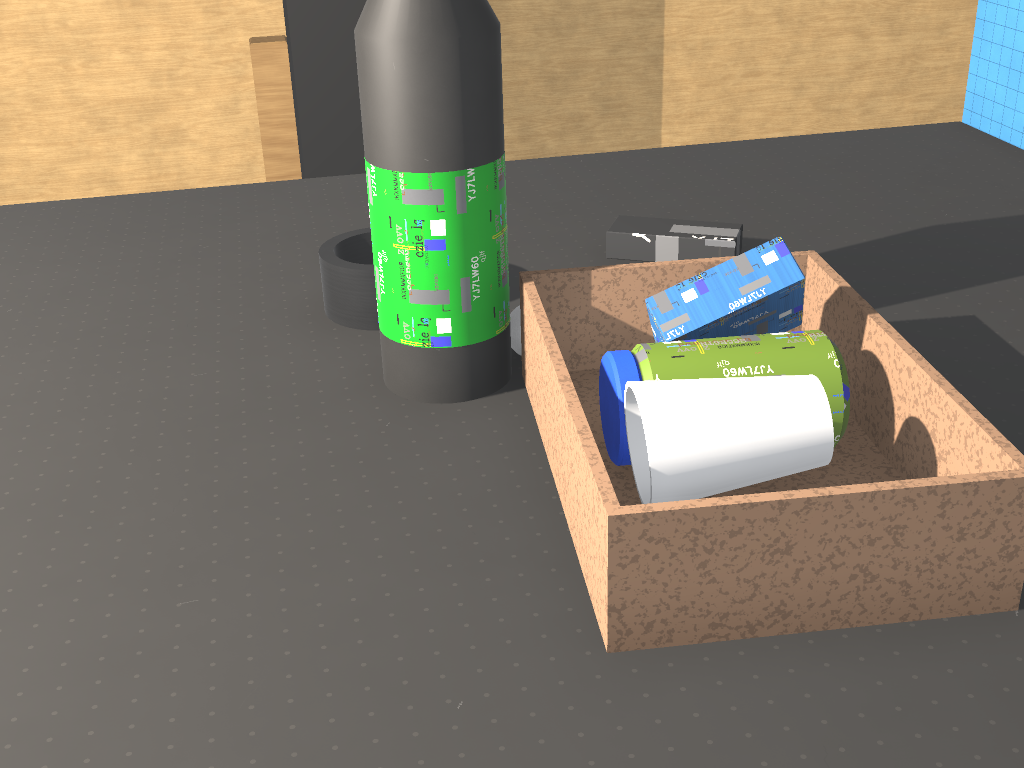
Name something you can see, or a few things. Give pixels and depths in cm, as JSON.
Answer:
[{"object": "cup", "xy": [724, 433], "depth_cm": 60.4}]

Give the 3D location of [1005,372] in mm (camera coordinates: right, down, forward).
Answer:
(329, -8, 810)

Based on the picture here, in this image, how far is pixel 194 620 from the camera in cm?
59.3

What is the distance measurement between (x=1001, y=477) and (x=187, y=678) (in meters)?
0.381

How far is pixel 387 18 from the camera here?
69.7 centimetres

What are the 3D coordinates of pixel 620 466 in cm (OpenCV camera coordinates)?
(6.3, 4.8, 70.8)

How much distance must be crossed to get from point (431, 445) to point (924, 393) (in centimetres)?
28.8

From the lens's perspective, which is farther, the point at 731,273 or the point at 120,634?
the point at 731,273

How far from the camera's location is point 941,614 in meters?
0.577

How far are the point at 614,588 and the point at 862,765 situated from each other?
0.127m

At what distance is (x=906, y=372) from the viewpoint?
669 mm

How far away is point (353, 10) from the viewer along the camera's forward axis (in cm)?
218.4

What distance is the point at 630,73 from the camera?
320.8 centimetres

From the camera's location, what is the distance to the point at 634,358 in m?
0.681

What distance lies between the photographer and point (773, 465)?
0.615m

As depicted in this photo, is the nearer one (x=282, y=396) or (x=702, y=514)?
(x=702, y=514)

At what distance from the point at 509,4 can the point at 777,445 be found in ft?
8.700

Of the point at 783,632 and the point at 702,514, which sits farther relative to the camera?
the point at 783,632
